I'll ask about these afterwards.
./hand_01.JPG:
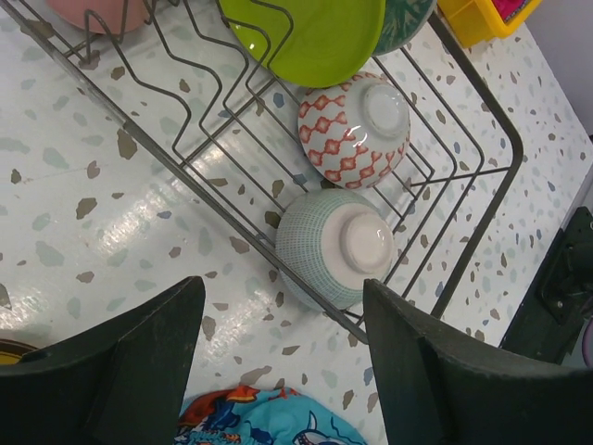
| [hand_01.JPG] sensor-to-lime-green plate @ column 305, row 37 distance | 29 cm. |
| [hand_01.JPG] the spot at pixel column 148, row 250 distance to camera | 29 cm. |
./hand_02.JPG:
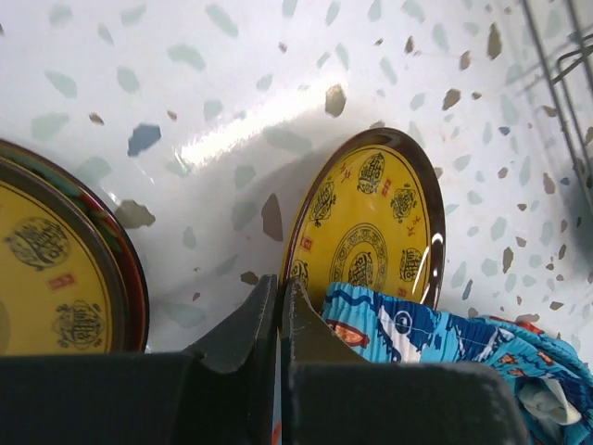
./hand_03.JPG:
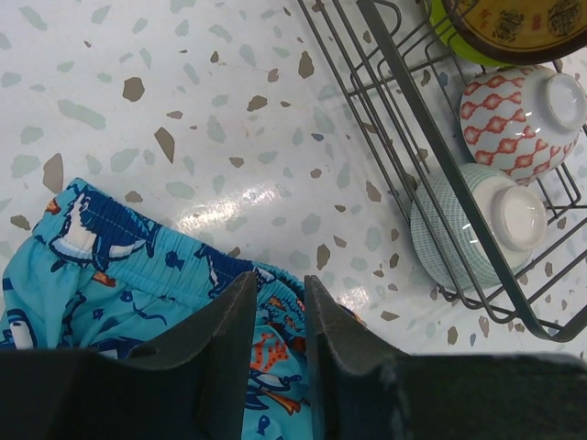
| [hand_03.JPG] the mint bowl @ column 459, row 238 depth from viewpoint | 26 cm. |
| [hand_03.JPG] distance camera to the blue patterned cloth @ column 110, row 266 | 20 cm. |
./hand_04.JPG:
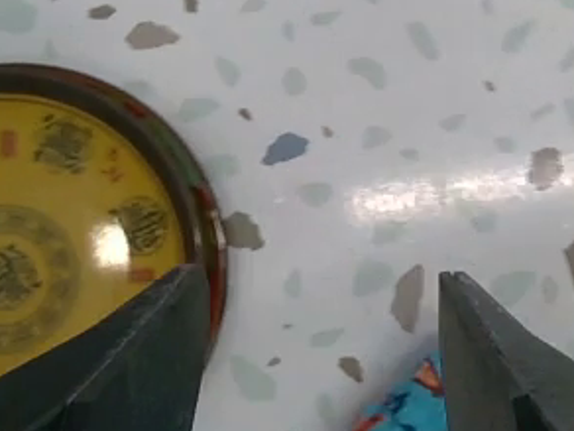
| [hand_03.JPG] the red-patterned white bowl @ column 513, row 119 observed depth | 30 cm. |
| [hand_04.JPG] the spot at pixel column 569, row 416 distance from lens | 8 cm. |
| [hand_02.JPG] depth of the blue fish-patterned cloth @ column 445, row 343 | 18 cm. |
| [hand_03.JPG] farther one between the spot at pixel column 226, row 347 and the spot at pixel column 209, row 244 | The spot at pixel column 209, row 244. |
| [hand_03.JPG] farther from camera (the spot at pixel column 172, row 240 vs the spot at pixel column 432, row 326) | The spot at pixel column 432, row 326. |
